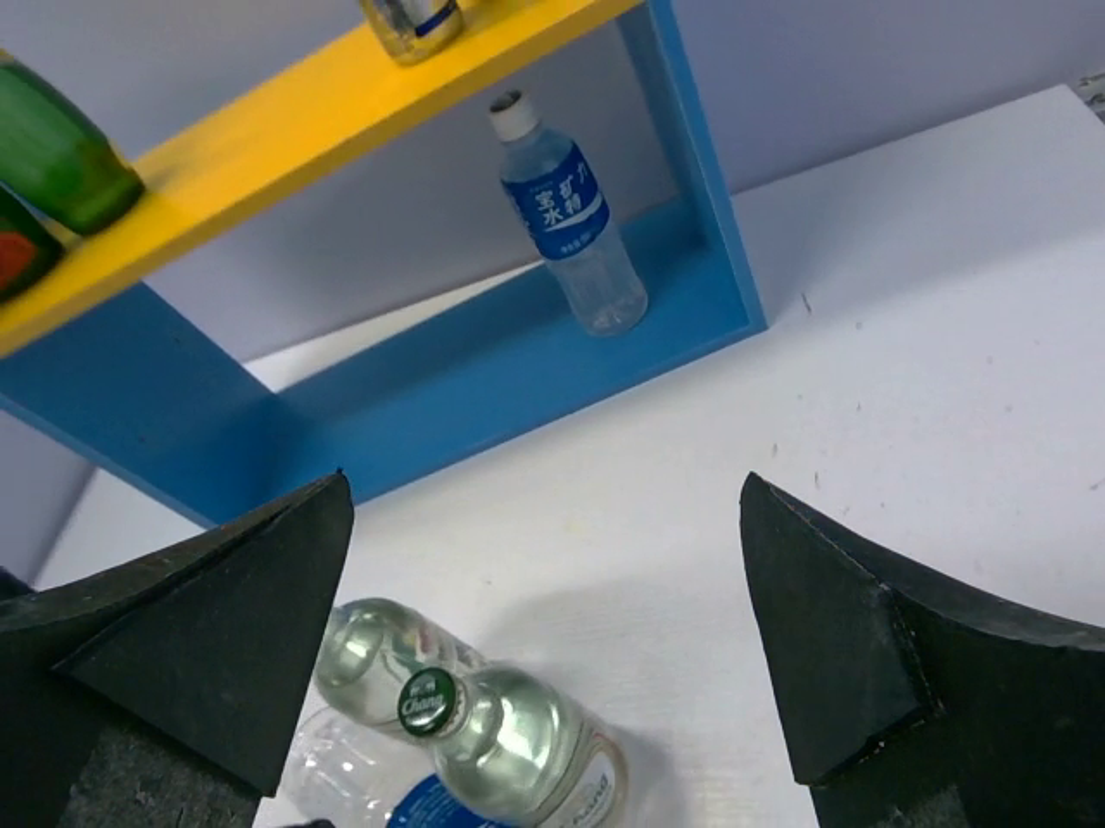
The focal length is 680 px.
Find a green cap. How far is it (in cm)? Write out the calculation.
Position in the image: (427, 699)
Edge pixels: (402, 726), (452, 676)
Size in pixels = sqrt((452 - 402)^2 + (726 - 676)^2) = 71 px
True size ≈ 2.7 cm
Depth = focal length * true size / size in pixels = 680 * 2.7 / 71 = 25.9 cm
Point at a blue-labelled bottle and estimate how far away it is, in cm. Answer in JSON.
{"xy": [549, 185], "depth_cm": 47.2}
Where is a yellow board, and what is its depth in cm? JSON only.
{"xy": [342, 102], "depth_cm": 42.1}
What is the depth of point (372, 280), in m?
0.750
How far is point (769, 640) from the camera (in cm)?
12.6
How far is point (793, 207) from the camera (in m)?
0.604
